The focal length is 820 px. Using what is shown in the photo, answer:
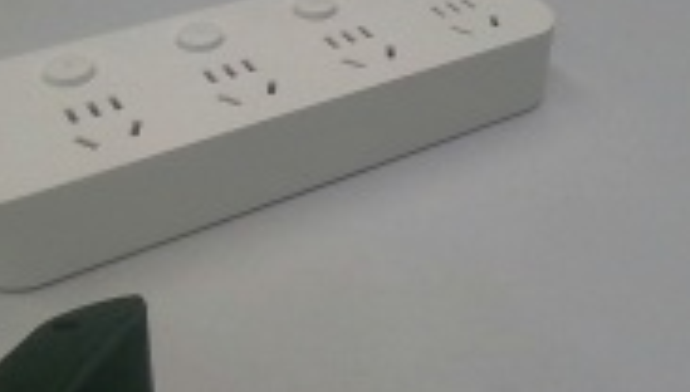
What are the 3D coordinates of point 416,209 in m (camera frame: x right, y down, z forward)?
(0.023, 0.005, 0.259)

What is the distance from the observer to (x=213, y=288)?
0.756 feet

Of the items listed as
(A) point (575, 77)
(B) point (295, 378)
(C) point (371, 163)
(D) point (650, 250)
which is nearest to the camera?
(B) point (295, 378)

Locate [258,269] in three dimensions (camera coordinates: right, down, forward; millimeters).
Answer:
(-25, 22, 236)

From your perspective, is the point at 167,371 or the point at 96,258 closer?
the point at 167,371

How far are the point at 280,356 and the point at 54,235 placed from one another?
0.223 feet

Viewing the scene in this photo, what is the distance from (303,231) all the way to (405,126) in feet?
0.165

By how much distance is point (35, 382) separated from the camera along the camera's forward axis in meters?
0.076

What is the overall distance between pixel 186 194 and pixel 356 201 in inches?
2.16

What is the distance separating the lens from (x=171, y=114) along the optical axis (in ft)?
0.781

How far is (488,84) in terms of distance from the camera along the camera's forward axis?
0.921 ft

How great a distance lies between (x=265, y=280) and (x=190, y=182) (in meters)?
0.035

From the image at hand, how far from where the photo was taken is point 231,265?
0.780 ft

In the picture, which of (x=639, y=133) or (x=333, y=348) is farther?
(x=639, y=133)

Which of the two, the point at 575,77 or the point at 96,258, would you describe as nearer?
the point at 96,258

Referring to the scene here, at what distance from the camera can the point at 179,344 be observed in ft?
0.703

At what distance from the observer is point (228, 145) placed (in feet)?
0.771

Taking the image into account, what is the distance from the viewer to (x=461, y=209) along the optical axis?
0.853ft

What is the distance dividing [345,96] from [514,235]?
6.7 cm

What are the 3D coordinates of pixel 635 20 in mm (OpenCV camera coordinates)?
(125, -75, 359)

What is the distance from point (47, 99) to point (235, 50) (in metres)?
0.060

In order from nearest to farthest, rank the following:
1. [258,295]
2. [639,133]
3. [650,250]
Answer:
[258,295] → [650,250] → [639,133]

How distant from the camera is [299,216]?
25.5 centimetres
